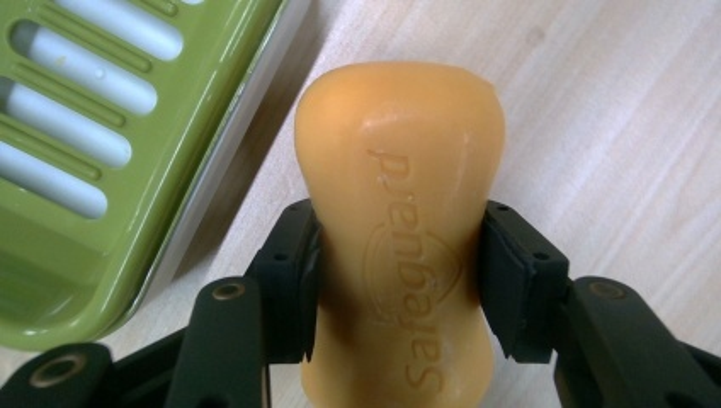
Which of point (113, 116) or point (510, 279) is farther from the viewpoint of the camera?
point (113, 116)

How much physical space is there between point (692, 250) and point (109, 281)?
185mm

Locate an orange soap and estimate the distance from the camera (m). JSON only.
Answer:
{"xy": [400, 230], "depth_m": 0.077}

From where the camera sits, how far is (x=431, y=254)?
0.256 feet

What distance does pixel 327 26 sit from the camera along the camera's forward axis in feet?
0.377

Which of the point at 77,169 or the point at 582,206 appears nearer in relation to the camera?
the point at 77,169

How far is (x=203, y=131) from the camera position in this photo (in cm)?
8.5

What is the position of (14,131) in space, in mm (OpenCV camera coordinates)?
(-98, -21, 104)

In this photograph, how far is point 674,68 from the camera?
123 millimetres

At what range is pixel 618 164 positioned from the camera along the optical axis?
0.126 m

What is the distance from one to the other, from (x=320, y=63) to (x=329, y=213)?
0.059 m

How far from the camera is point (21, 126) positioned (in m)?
0.104

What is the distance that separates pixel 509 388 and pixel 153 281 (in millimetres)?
127

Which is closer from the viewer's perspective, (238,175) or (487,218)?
(487,218)

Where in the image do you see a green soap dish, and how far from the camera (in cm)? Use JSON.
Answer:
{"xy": [92, 162], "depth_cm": 10.7}

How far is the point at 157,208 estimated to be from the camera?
3.35 inches

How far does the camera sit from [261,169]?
4.73 inches

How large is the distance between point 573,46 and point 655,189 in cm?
5.8

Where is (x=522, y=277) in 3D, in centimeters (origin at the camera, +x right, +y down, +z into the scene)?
(3.0, 1.4, 6.9)
